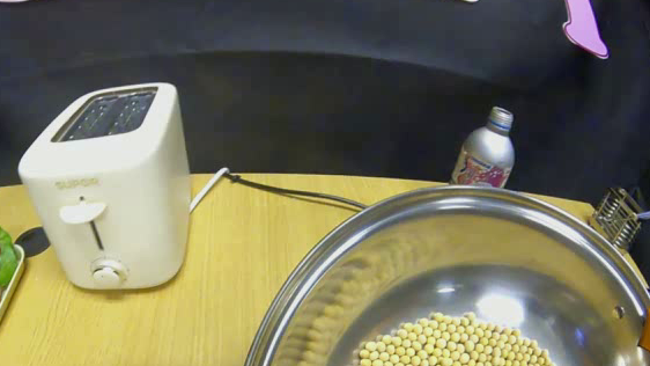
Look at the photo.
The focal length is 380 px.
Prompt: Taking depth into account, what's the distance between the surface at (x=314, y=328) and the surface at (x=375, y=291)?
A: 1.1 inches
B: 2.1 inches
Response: B

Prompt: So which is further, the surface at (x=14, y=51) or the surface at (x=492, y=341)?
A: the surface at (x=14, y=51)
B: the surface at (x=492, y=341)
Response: A

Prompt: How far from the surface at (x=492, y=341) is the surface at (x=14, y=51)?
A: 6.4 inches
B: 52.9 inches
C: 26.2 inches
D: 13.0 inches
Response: C

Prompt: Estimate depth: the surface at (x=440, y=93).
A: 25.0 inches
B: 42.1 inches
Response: A

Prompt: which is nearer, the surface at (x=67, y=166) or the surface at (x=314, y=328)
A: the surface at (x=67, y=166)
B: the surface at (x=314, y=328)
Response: B

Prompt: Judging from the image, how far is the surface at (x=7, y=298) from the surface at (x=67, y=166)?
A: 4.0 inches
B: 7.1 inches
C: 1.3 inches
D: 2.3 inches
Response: B

